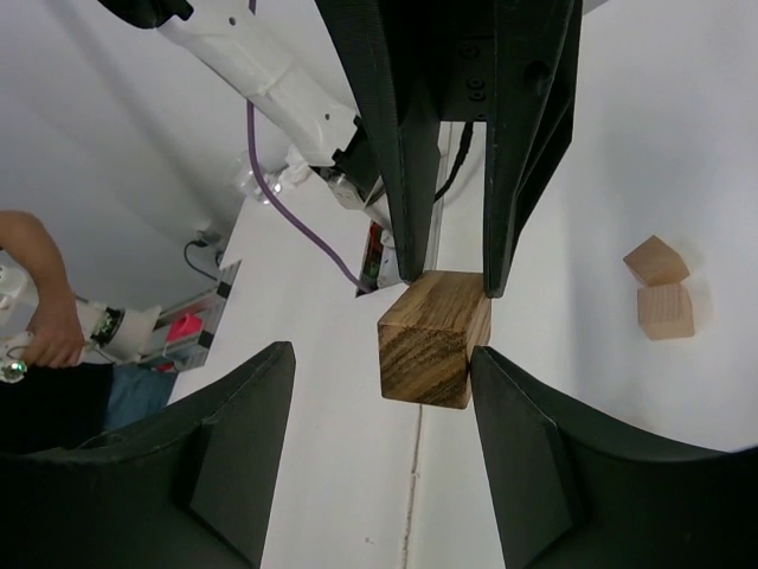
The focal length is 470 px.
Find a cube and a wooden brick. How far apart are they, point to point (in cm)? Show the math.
Cube: pixel (665, 307), depth ≈ 33.0 cm
Wooden brick: pixel (430, 331), depth ≈ 14.7 cm
Offset in the image plane ≈ 18.5 cm
Depth offset = 33.0 − 14.7 = 18.3 cm
Total distance = √(offset in the image plane² + depth offset²) = √(18.5² + 18.3²) = 26.0 cm
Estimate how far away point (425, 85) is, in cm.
18.4
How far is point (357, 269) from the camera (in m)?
0.655
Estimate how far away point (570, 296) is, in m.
0.419
